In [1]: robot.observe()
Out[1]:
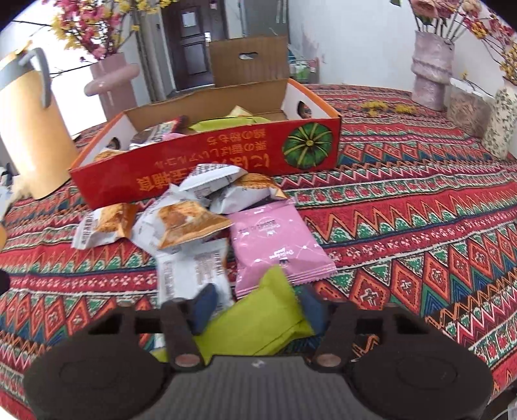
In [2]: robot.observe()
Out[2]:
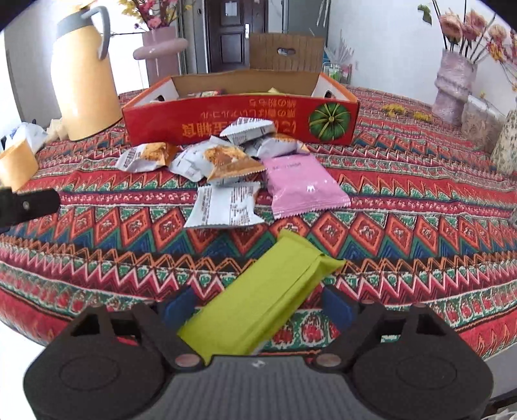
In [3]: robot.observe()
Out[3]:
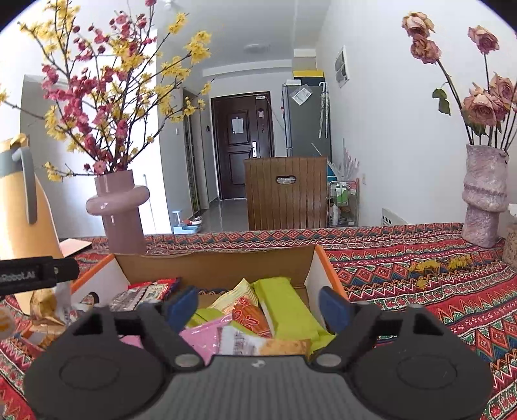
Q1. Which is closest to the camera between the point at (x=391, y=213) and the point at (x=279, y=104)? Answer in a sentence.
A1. That's the point at (x=391, y=213).

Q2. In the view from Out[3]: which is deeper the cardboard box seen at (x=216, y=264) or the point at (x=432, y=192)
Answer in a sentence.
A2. The point at (x=432, y=192) is further away.

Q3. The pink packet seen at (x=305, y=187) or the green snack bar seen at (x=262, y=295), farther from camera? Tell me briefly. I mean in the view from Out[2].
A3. The pink packet, by depth.

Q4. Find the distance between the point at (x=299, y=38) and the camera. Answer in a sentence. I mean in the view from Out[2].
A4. That's 92.0 centimetres.

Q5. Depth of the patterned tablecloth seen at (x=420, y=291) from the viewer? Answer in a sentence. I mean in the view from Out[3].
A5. Its depth is about 29.9 centimetres.

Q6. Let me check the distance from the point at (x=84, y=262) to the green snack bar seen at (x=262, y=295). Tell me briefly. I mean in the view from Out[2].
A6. Straight line: 16.7 centimetres.

